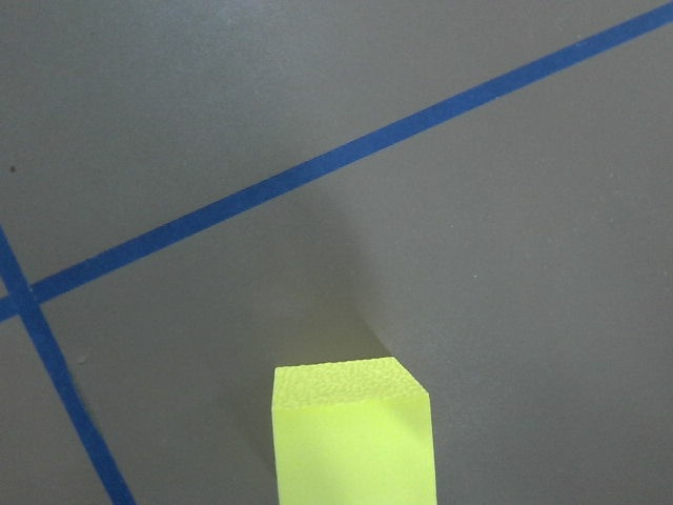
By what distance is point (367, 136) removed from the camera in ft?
0.807

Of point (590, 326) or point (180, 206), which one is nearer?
point (180, 206)

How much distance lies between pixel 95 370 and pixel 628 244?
0.282 metres

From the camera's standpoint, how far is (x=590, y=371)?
0.259 metres

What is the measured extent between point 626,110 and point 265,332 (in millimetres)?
225

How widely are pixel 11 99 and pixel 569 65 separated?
0.281 m

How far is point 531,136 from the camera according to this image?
255mm

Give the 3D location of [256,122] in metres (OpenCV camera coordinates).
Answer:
(-0.040, -0.064, 0.241)

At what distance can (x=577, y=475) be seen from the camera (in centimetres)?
25.8

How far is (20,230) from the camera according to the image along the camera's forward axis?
23.0 cm

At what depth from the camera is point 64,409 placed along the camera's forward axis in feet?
0.764

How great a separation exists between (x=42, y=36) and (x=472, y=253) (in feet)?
0.774

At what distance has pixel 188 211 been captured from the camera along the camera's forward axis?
0.238 m

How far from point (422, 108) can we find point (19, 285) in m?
0.215

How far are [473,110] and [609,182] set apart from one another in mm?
84

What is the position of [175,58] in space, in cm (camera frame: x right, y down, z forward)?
(-7.9, -9.4, 23.6)

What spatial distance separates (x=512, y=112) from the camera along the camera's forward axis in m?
0.254

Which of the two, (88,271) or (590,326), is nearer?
(88,271)

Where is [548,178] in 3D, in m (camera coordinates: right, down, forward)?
(0.112, -0.038, 0.257)

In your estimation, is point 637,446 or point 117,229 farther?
point 637,446

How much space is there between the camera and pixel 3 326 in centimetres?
23.0
